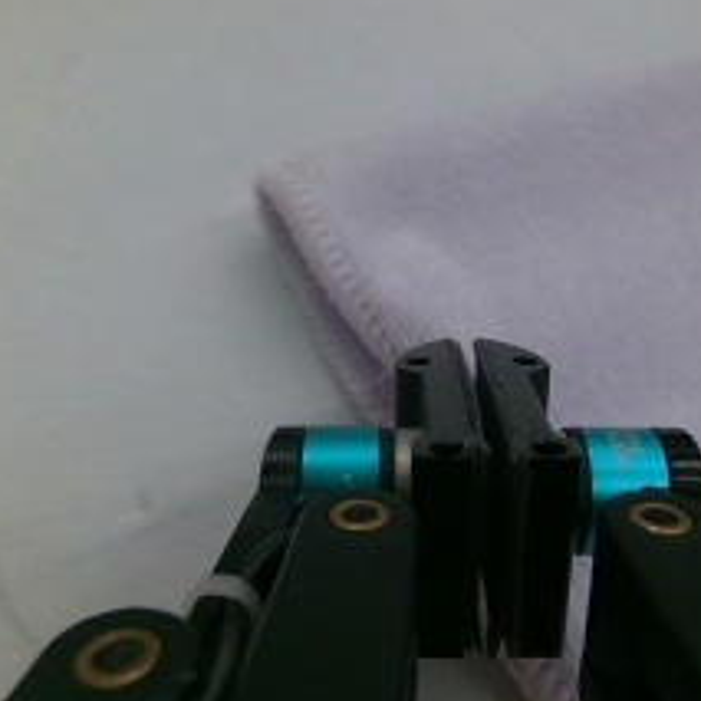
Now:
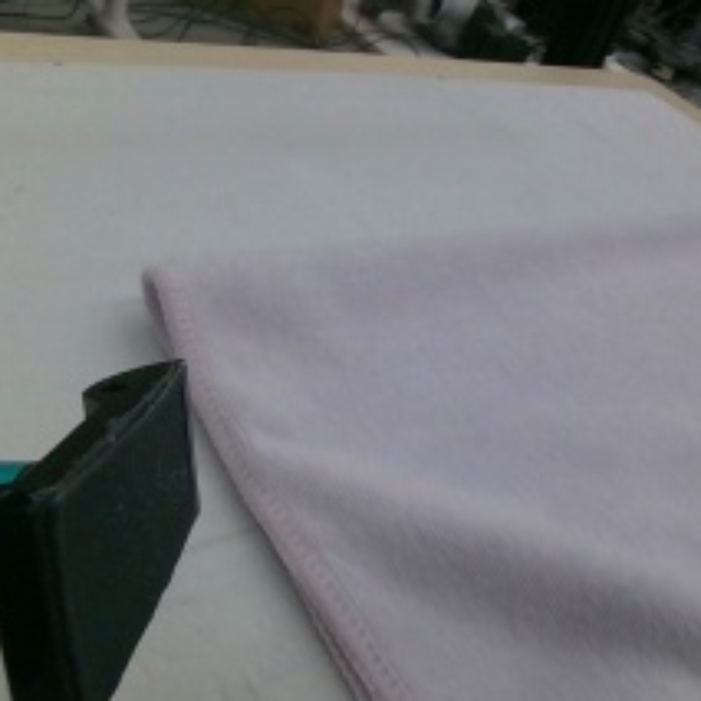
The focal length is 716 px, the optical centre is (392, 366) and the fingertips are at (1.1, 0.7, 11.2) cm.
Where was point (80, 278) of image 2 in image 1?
[174, 184]
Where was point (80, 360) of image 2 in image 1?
[189, 314]
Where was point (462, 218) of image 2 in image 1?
[700, 26]
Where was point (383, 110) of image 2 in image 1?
out of view
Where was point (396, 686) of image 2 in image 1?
out of view
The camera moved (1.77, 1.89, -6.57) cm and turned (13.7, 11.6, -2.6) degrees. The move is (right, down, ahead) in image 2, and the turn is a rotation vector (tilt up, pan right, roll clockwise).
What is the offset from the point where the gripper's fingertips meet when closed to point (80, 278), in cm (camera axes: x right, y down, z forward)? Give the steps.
In image 1: (174, 184)
Lens distortion: small
With the camera's turn undone = (174, 184) rotated by (-13.7, -11.6, 2.6) degrees = (19, 338)
Disparity in x = 19 - 80 = -61 px
Pixels from centre = 19 - 392 = -373 px
Depth = (focal length * move right - pixels from centre * move ahead) / disparity = (716 * 1.77 - (-373) * (-6.57)) / (-61) = (1267.32 - 2450.61) / (-61) = -1183.29 / (-61) = 19.4 cm
Right of the camera = (x - centre x) * depth / focal length = (80 - 392) * 19.4 / 716 = -8.5 cm
Down from the camera = (y - centre y) * depth / focal length = (278 - 366) * 19.4 / 716 = -2.4 cm
Offset = (right, down, depth) - fingertips = (-8.5, -2.4, 19.4) - (1.1, 0.7, 11.2) = (-9.6, -3.1, 8.2) cm
If I closed now, would that point be between the fingertips? no
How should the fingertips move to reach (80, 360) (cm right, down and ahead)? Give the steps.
In image 1: (189, 314)
Lens distortion: small
With the camera's turn undone = (189, 314) rotated by (-13.7, -11.6, 2.6) degrees = (16, 476)
Disparity in y = 476 - 360 = 116 px
Pixels from centre = 476 - 366 = 110 px
Depth = (focal length * move down - pixels from centre * move ahead) / disparity = (716 * 1.89 - 110 * (-6.57)) / 116 = (1353.24 - (-722.7)) / 116 = 2075.94 / 116 = 17.9 cm
Right of the camera = (x - centre x) * depth / focal length = (80 - 392) * 17.9 / 716 = -7.8 cm
Down from the camera = (y - centre y) * depth / focal length = (360 - 366) * 17.9 / 716 = -0.1 cm
Offset = (right, down, depth) - fingertips = (-7.8, -0.1, 17.9) - (1.1, 0.7, 11.2) = (-8.9, -0.8, 6.7) cm
If I closed now, would that point be between the fingertips? no
